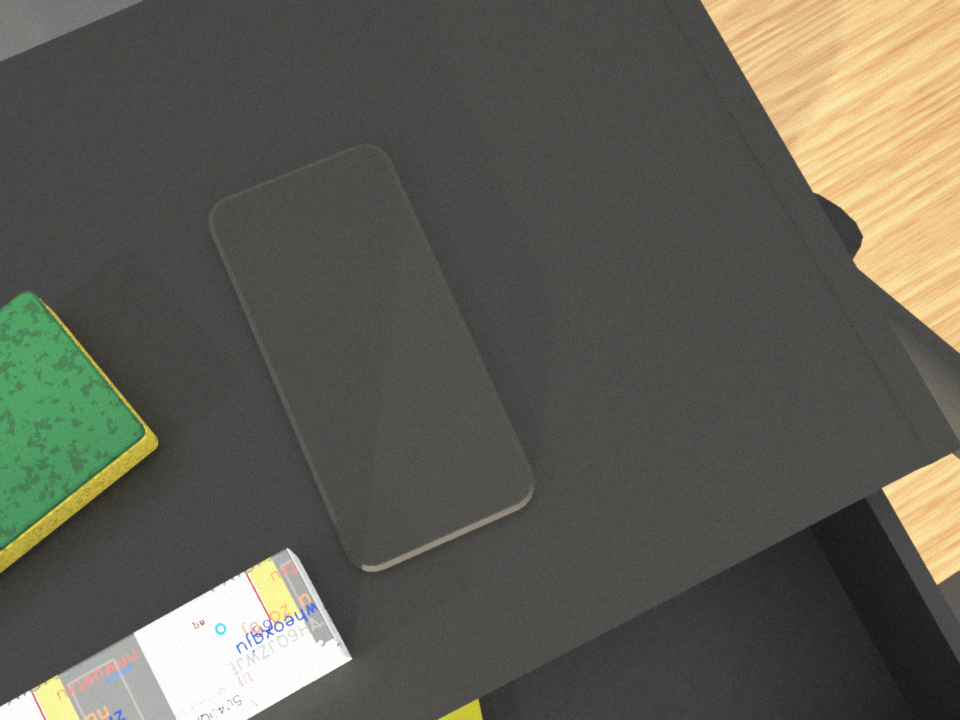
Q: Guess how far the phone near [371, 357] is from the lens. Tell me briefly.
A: It's about 50.8 centimeters away.
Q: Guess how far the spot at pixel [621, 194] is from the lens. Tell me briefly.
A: It's about 53.6 centimeters away.
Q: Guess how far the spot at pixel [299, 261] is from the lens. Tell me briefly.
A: It's about 51.6 centimeters away.
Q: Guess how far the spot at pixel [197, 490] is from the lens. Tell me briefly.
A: It's about 50.3 centimeters away.
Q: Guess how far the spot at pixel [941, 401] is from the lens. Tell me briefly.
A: It's about 73.2 centimeters away.
